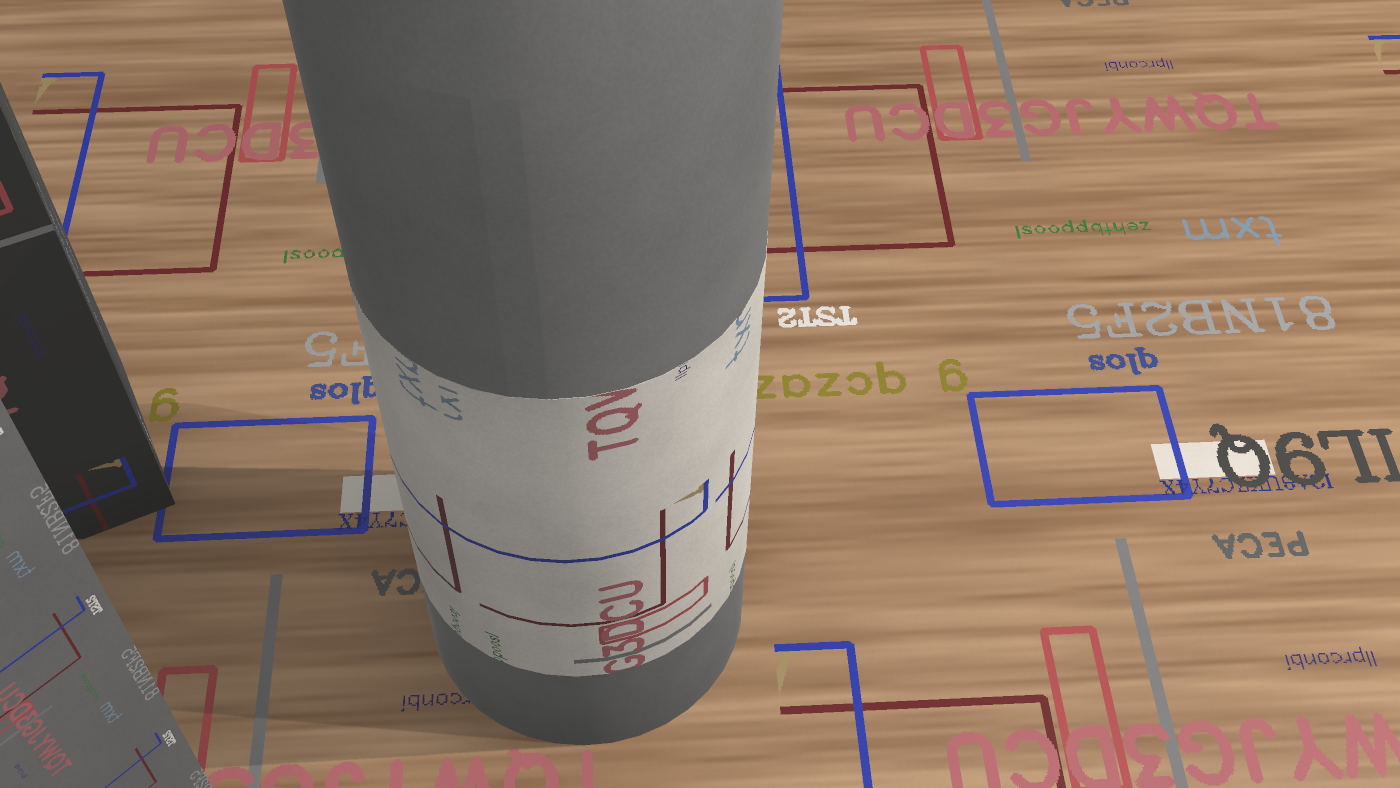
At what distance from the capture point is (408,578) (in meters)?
0.470

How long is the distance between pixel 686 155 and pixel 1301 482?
29.3cm

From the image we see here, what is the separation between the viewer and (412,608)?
464 mm

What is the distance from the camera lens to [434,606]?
419 mm

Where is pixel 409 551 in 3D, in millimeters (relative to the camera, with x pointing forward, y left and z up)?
(476, 84, -46)

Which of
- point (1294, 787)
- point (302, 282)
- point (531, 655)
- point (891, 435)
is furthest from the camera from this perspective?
point (302, 282)

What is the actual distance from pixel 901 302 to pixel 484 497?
8.80 inches

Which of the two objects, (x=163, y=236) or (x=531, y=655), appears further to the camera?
(x=163, y=236)

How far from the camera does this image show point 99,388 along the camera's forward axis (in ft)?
1.424

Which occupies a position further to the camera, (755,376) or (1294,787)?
(1294,787)

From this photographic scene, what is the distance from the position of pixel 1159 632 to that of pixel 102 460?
30.0cm

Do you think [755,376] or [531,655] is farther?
[531,655]

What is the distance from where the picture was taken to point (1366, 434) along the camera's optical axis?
19.91 inches

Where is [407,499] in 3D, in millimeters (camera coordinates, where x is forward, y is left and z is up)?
(382, 68, -25)

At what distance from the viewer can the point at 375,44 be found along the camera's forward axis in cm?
25.6

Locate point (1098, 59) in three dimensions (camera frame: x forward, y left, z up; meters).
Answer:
(0.608, -0.148, 0.124)

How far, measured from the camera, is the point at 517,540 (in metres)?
0.359

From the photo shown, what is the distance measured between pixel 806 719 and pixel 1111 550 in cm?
10.6

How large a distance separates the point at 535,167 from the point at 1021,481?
0.873 ft

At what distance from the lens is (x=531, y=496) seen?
0.344m

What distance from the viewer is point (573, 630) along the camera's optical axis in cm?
38.9

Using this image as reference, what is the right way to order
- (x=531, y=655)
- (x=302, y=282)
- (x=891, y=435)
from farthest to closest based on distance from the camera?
(x=302, y=282), (x=891, y=435), (x=531, y=655)

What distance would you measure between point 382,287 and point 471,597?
0.351 feet
